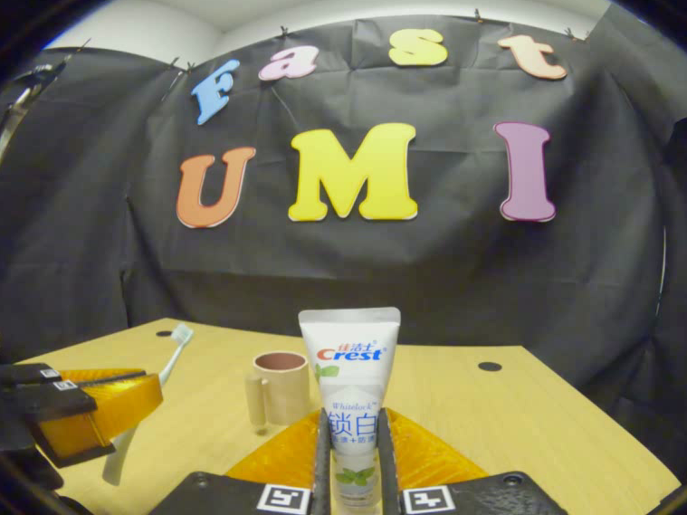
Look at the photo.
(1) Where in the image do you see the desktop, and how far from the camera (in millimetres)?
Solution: (548, 439), 236 millimeters
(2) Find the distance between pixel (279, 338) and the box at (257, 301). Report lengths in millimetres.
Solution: I can't spot any box.
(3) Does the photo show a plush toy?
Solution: no
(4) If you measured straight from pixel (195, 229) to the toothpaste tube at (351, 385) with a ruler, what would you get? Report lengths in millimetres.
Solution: 915 millimeters
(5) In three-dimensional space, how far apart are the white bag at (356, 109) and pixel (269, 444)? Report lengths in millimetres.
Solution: I can't find the white bag in this picture.
